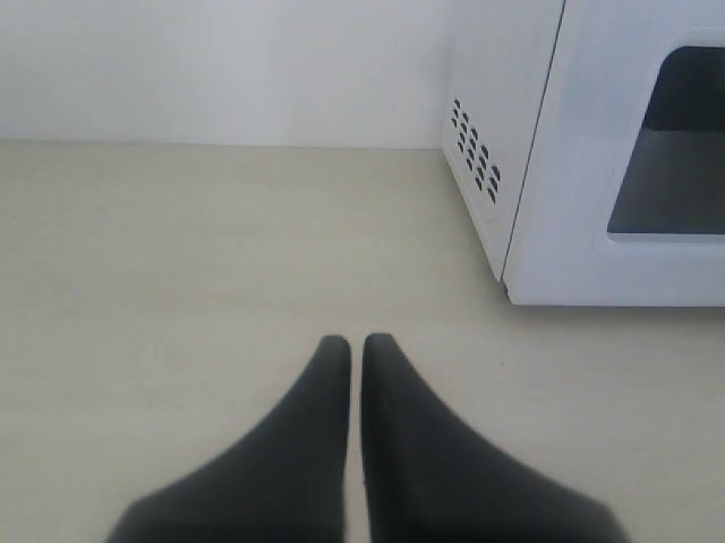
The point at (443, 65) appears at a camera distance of 58.2 centimetres.
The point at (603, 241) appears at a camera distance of 36.3 centimetres.
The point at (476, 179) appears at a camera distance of 47.5 centimetres.
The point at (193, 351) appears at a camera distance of 36.8 centimetres.
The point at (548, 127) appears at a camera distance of 32.4 centimetres.
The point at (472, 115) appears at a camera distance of 48.9 centimetres.
